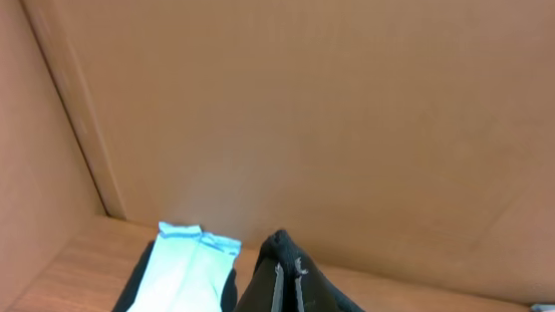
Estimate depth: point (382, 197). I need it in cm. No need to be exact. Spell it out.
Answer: Sixty-three centimetres
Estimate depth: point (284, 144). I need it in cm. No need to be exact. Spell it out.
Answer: Fifty-nine centimetres
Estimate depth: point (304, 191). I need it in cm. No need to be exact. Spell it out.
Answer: Sixty-six centimetres
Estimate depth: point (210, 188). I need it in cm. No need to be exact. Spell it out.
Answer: Seventy-one centimetres
